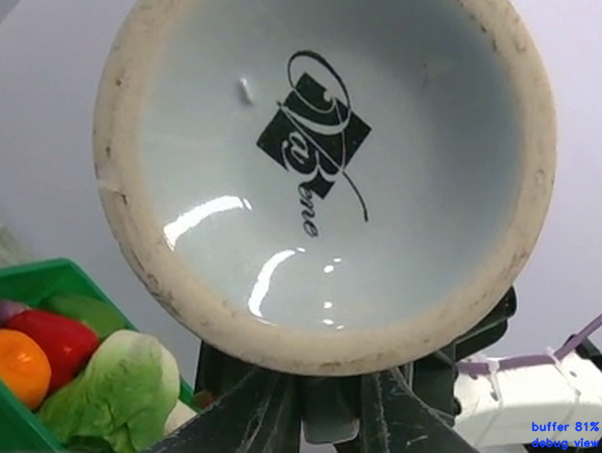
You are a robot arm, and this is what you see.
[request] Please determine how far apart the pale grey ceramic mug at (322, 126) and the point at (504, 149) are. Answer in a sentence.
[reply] Going straight from the pale grey ceramic mug at (322, 126) to the point at (504, 149) covers 26 mm.
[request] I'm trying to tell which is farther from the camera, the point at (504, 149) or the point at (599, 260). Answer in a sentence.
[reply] Of the point at (504, 149) and the point at (599, 260), the one farther from the camera is the point at (599, 260).
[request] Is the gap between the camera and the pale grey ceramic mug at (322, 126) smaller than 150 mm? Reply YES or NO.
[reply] YES
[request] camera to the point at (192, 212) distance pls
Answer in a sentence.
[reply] The distance from the camera to the point at (192, 212) is 89 mm.
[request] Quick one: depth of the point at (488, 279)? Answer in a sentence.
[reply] The point at (488, 279) lies at roughly 89 mm from the camera.
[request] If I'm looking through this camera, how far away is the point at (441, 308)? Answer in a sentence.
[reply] From where the picture was taken, the point at (441, 308) is about 89 mm away.
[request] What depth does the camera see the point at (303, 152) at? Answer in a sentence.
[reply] Along the camera's viewing axis, the point at (303, 152) is 91 mm out.
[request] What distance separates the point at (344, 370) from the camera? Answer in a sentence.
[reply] The camera depth at the point at (344, 370) is 92 mm.
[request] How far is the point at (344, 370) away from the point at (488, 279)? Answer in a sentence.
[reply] The 3D distance between the point at (344, 370) and the point at (488, 279) comes to 25 mm.
